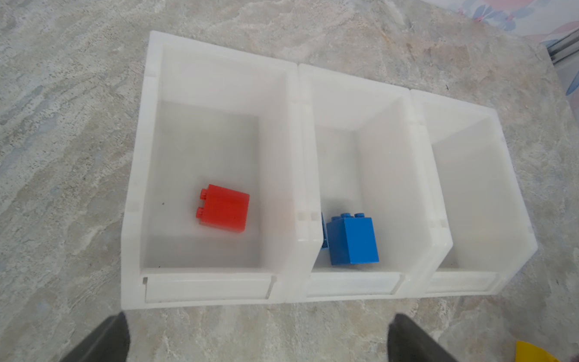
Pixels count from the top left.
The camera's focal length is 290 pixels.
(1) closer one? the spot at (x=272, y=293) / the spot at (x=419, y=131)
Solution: spot at (x=272, y=293)
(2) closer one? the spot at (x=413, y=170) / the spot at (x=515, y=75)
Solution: spot at (x=413, y=170)
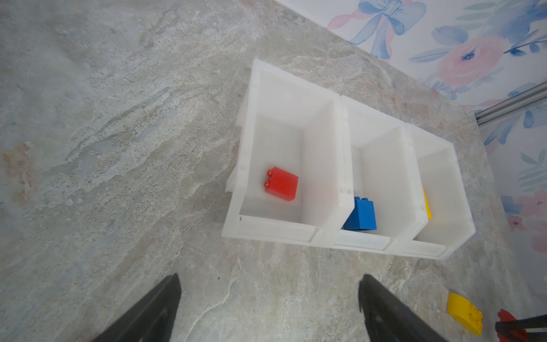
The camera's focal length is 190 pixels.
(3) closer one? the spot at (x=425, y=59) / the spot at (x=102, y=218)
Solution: spot at (x=102, y=218)
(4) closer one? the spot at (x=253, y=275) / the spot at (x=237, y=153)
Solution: spot at (x=253, y=275)
